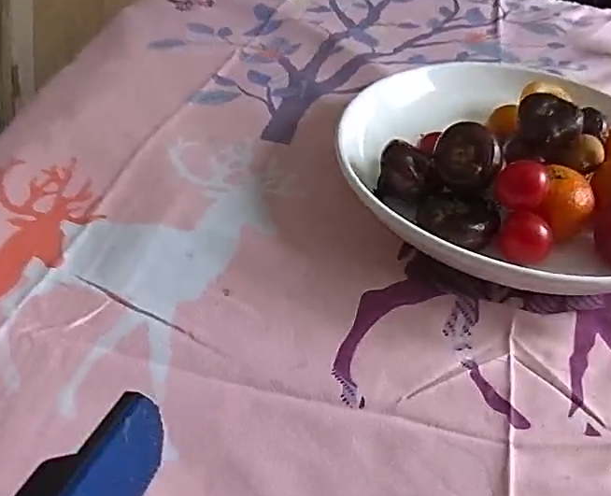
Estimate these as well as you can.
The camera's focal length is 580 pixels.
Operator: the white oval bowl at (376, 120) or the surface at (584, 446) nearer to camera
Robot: the surface at (584, 446)
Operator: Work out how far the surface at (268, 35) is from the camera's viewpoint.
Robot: 57.8 cm
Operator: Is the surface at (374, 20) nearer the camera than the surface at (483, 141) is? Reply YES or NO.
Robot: NO
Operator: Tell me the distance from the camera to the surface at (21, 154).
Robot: 39.1 cm
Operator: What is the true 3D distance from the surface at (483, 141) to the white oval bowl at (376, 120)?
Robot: 10.5 cm
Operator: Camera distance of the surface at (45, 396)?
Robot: 24.4 cm
